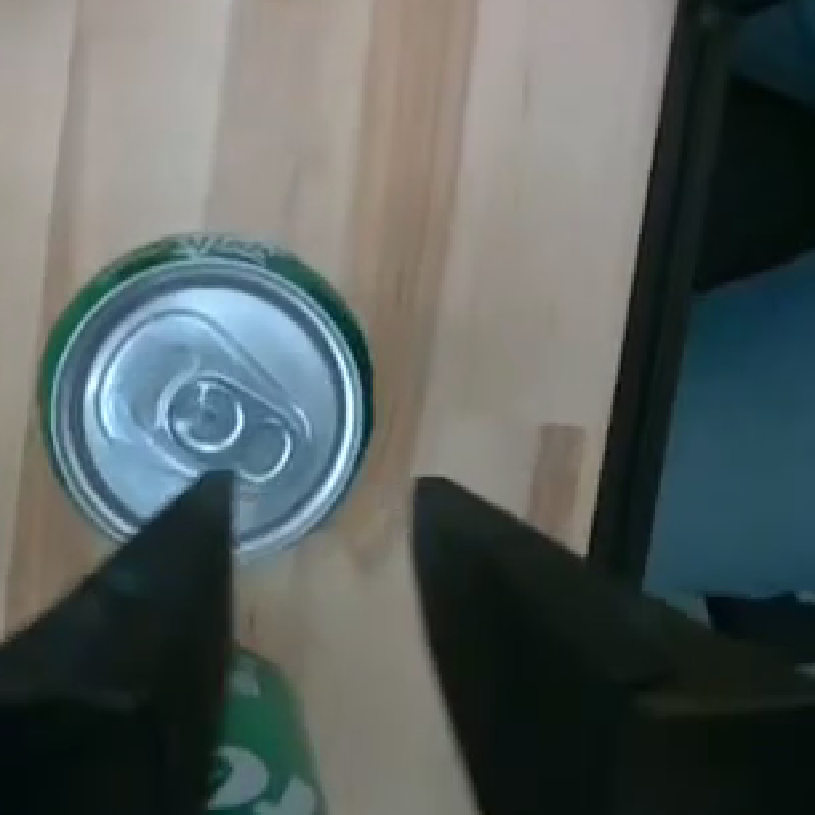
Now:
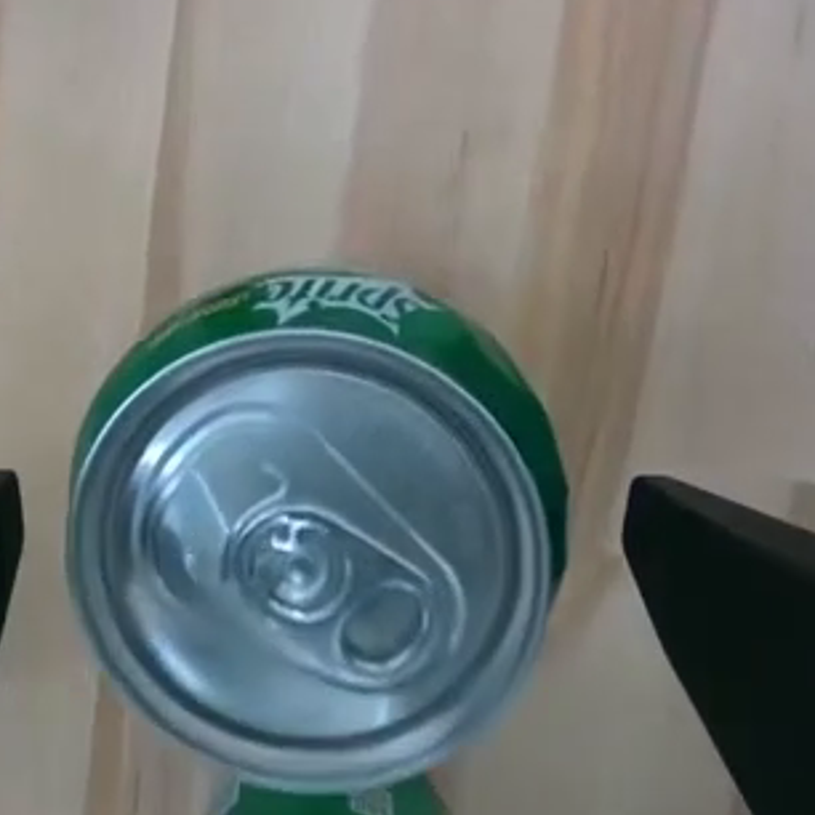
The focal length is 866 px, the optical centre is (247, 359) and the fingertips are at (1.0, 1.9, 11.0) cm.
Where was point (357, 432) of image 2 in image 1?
[245, 327]
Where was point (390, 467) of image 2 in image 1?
[267, 349]
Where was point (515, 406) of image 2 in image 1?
[341, 317]
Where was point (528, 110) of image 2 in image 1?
[342, 150]
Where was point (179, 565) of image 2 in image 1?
[126, 417]
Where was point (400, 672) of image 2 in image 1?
[273, 481]
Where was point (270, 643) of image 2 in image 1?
[188, 465]
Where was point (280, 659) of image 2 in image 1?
[195, 476]
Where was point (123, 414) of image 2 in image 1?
[87, 322]
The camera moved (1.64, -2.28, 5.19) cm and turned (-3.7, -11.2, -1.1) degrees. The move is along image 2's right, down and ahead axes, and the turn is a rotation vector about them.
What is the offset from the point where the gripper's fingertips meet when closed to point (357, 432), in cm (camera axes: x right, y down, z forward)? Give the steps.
Match in image 1: (245, 327)
Lens distortion: small
With the camera's turn undone = (245, 327) rotated by (3.7, 11.2, 1.1) degrees = (418, 271)
Disparity in y = 271 - 432 = -161 px
Pixels from centre = 271 - 359 = -88 px
Depth = (focal length * move down - pixels from centre * move ahead) / disparity = (866 * (-2.28) - (-88) * 5.19) / (-161) = (-1974.48 - (-456.72)) / (-161) = -1517.76 / (-161) = 9.4 cm
Right of the camera = (x - centre x) * depth / focal length = (357 - 247) * 9.4 / 866 = 1.2 cm
Down from the camera = (y - centre y) * depth / focal length = (432 - 359) * 9.4 / 866 = 0.8 cm
Offset = (right, down, depth) - fingertips = (1.2, 0.8, 9.4) - (1.0, 1.9, 11.0) = (0.2, -1.1, -1.6) cm
Between the fingers? maybe
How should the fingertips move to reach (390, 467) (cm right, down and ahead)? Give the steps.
Match in image 1: (267, 349)
Lens distortion: small
With the camera's turn undone = (267, 349) rotated by (3.7, 11.2, 1.1) degrees = (440, 294)
Disparity in y = 294 - 467 = -173 px
Pixels from centre = 294 - 359 = -65 px
Depth = (focal length * move down - pixels from centre * move ahead) / disparity = (866 * (-2.28) - (-65) * 5.19) / (-173) = (-1974.48 - (-337.35)) / (-173) = -1637.13 / (-173) = 9.5 cm
Right of the camera = (x - centre x) * depth / focal length = (390 - 247) * 9.5 / 866 = 1.6 cm
Down from the camera = (y - centre y) * depth / focal length = (467 - 359) * 9.5 / 866 = 1.2 cm
Offset = (right, down, depth) - fingertips = (1.6, 1.2, 9.5) - (1.0, 1.9, 11.0) = (0.6, -0.7, -1.5) cm
Between the fingers? maybe
